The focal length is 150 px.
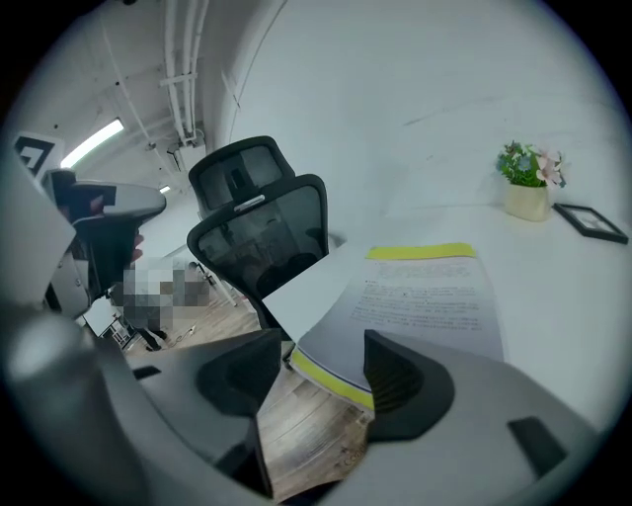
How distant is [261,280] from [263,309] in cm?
13.8

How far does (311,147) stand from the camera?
745 mm

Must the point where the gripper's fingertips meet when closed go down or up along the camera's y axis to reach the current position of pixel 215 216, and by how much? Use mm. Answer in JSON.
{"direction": "up", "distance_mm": 167}

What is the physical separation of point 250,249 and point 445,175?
0.724 metres

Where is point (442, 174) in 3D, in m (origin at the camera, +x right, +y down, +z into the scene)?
(0.417, -0.269, 0.374)

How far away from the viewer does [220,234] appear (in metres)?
0.426

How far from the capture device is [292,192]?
0.461m

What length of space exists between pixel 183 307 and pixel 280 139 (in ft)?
10.038

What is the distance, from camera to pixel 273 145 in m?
0.390

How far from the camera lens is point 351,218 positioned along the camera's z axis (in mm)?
809

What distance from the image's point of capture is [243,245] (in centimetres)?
48.8

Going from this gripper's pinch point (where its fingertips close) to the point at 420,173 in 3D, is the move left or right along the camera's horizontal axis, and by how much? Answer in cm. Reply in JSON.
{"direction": "right", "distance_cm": 37.3}

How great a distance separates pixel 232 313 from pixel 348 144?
93.54 inches

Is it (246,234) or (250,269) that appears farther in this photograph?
(250,269)

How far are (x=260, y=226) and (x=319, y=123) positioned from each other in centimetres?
62.7

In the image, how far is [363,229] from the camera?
77.6 cm

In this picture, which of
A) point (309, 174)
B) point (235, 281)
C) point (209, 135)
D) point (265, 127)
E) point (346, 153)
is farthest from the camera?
point (209, 135)

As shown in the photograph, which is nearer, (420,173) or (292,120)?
(420,173)

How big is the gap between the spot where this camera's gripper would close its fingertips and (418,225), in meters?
0.444

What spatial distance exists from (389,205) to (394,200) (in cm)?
3.2

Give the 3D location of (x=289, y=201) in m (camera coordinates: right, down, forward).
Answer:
(-0.093, -0.179, 0.475)

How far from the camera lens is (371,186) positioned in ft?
2.013

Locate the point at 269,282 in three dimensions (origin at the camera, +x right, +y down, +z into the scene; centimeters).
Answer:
(-21.2, 11.8, 62.5)

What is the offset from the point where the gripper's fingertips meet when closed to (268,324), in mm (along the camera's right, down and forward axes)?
(-216, 259, 508)

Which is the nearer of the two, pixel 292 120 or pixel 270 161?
pixel 270 161

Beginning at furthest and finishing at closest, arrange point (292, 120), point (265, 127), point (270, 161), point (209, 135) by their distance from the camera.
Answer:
1. point (209, 135)
2. point (265, 127)
3. point (292, 120)
4. point (270, 161)

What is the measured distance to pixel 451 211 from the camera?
37.4 centimetres
